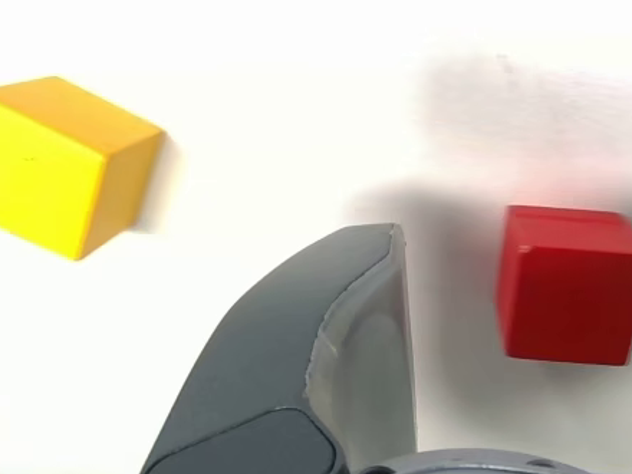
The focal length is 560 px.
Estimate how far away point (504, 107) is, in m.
0.188
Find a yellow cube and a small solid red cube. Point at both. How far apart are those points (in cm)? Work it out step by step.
Yellow cube: pixel (58, 158), depth ≈ 16.3 cm
Small solid red cube: pixel (575, 266), depth ≈ 16.8 cm
Gap across the image ≈ 15.6 cm
Depth gap = 16.8 - 16.3 = 0.5 cm
Straight-line distance = √(gap across the image² + depth gap²) = √(15.6² + 0.5²) = 15.6 cm
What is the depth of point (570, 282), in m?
0.170
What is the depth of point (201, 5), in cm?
18.0
